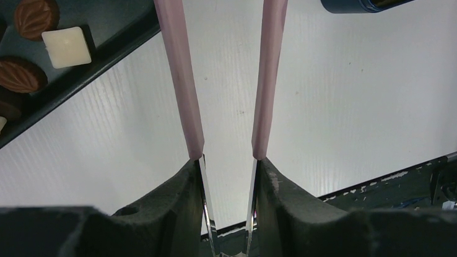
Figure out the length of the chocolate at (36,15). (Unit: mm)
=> About 34 mm.
